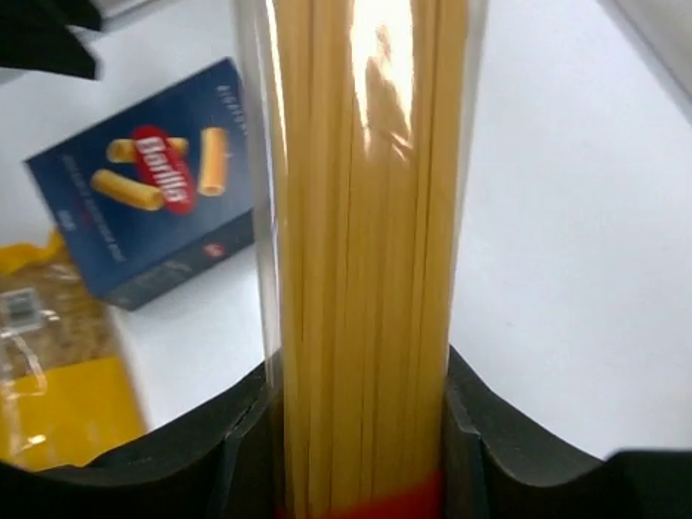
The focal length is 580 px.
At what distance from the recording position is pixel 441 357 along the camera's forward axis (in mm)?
101

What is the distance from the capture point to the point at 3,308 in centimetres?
48.3

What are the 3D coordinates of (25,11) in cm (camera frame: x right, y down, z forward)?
(-16.5, -12.8, 31.5)

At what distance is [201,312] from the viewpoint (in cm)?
53.7

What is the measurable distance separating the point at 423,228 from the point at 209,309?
468 millimetres

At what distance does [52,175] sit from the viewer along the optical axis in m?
0.497

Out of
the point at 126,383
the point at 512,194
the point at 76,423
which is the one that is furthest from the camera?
the point at 512,194

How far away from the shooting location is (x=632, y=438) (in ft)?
1.599

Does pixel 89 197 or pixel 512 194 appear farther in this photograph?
pixel 512 194

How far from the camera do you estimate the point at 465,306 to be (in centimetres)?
52.5

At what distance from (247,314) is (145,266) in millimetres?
102

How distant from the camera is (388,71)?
86 mm

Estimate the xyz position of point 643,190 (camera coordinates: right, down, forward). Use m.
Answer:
(0.291, -0.068, 0.546)

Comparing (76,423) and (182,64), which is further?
(182,64)

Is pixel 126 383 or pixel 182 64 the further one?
pixel 182 64

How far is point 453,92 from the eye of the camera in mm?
89

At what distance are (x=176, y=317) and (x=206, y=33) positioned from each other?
294mm

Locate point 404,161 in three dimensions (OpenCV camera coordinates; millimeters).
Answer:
(9, -15, 90)

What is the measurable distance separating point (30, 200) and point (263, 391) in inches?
21.69

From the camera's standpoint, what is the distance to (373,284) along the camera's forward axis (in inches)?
3.71

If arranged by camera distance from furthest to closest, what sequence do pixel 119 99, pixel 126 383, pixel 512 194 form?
1. pixel 119 99
2. pixel 512 194
3. pixel 126 383

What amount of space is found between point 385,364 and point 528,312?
1.490 ft

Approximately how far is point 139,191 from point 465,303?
29.5cm
